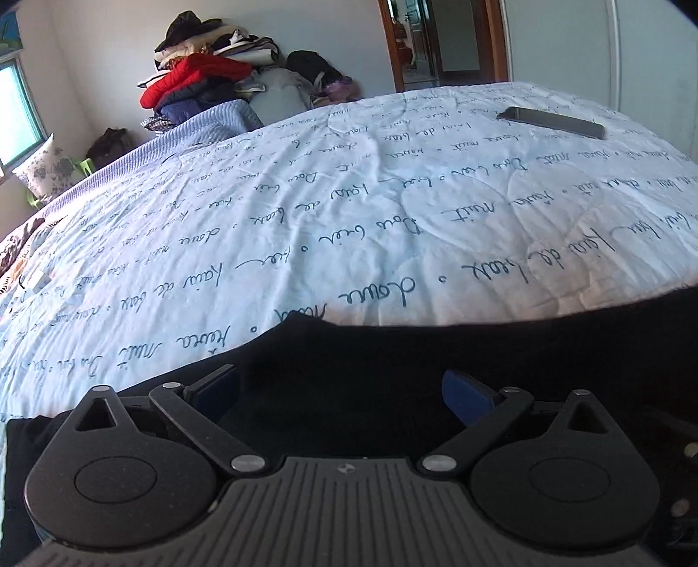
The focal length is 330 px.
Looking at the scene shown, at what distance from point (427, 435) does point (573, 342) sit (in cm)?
8.4

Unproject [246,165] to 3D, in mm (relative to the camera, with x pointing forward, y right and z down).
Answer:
(422, -141, -180)

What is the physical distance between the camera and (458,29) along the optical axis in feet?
9.188

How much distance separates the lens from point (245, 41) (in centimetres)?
154.5

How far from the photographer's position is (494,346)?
0.460 ft

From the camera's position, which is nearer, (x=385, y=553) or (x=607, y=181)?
(x=385, y=553)

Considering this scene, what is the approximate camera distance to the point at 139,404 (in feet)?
0.265

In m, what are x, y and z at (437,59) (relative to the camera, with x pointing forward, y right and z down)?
(3.259, 1.172, -2.977)

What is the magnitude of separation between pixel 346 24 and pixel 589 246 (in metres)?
2.545

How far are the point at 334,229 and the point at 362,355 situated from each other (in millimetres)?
129

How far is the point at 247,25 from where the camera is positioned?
5.642ft

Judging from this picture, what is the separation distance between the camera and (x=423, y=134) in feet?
1.188

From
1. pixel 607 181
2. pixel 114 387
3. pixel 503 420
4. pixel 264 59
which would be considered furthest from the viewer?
pixel 264 59

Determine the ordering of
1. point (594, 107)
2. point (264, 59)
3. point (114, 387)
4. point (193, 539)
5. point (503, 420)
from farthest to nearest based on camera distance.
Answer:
point (264, 59) → point (594, 107) → point (114, 387) → point (503, 420) → point (193, 539)

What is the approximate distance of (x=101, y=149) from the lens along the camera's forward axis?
1.964 meters

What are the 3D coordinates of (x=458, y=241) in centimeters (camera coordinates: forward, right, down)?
(21.1, 7.7, -3.4)

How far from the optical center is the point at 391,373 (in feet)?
0.467

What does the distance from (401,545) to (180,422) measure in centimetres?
6.1

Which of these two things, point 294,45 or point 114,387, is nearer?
point 114,387

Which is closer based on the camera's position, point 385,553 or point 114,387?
point 385,553

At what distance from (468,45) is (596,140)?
4.052 meters

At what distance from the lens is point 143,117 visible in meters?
2.112

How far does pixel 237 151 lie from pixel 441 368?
493 millimetres
